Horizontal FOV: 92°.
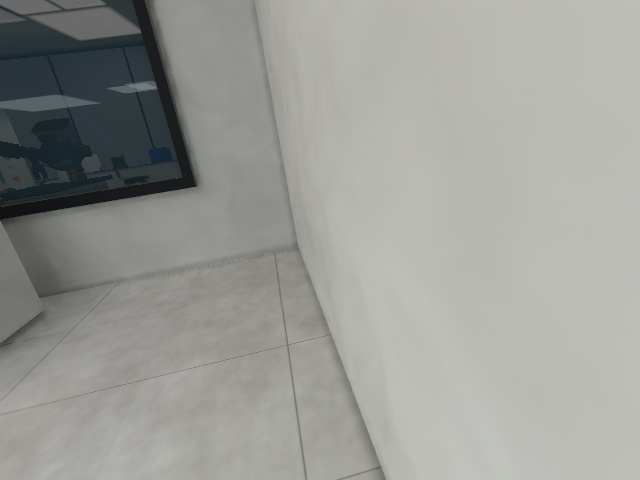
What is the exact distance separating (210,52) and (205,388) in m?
2.022

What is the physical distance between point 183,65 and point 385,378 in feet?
7.425

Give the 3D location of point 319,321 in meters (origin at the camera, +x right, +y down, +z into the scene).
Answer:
(-0.002, 0.393, 1.480)

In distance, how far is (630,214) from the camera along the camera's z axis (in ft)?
0.426

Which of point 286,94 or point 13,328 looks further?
point 13,328

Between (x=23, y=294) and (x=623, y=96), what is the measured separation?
2.671 metres

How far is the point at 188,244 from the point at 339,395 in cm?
178.3

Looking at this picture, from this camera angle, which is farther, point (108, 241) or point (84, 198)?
point (108, 241)

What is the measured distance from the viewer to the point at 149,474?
2.892 ft

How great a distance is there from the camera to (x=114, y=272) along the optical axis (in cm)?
233.3

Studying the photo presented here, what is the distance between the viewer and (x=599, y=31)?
0.128m

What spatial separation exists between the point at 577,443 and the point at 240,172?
232.0 centimetres

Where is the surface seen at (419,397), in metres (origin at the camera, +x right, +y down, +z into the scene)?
(0.138, 0.218, 0.425)

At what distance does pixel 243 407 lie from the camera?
1059 millimetres

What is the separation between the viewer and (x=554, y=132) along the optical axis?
156 millimetres

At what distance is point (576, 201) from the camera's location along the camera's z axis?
0.498 ft

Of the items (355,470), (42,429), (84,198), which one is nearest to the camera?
(355,470)

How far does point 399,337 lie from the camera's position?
458 millimetres

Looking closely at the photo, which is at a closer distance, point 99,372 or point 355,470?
point 355,470

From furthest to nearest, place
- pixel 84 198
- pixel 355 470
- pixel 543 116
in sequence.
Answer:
pixel 84 198 → pixel 355 470 → pixel 543 116

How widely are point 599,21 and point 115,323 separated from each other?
7.053ft

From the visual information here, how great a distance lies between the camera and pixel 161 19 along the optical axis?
1.930 meters

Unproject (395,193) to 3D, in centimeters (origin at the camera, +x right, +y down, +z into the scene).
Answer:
(9.1, -5.6, 36.8)
